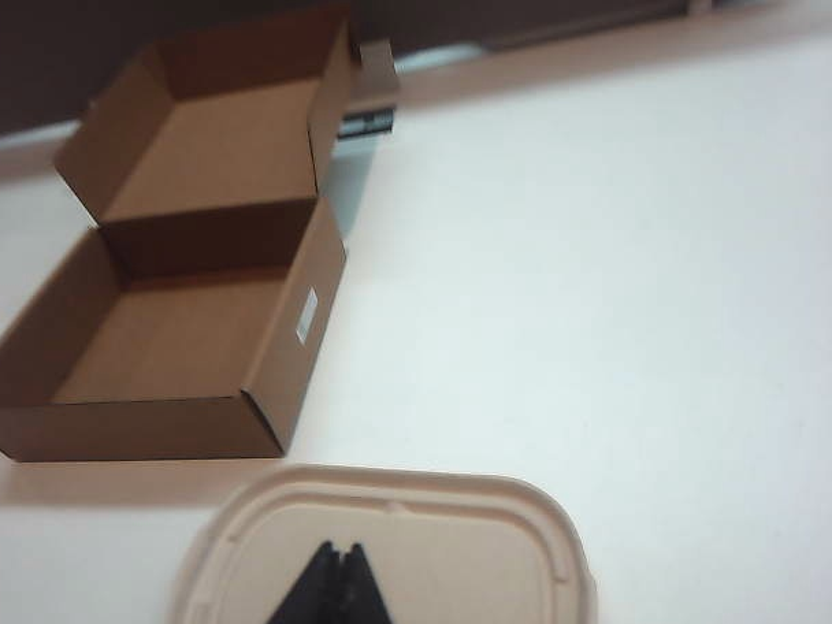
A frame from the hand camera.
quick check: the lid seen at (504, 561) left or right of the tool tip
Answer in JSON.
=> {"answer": "right"}
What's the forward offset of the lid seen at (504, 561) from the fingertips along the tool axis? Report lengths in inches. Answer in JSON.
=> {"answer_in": 5}
